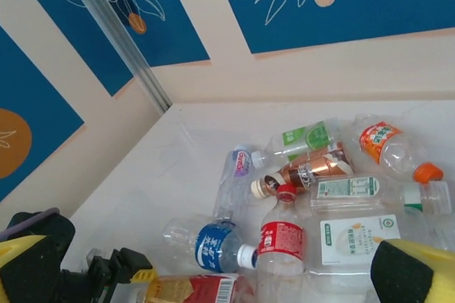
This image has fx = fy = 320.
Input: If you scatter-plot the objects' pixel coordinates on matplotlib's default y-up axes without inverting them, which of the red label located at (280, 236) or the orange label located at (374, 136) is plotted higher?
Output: the red label
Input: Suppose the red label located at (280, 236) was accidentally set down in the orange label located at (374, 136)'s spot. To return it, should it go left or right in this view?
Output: left
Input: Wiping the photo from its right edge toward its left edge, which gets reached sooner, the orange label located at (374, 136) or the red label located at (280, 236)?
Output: the orange label
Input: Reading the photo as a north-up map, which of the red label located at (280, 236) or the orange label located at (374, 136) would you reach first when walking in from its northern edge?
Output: the orange label
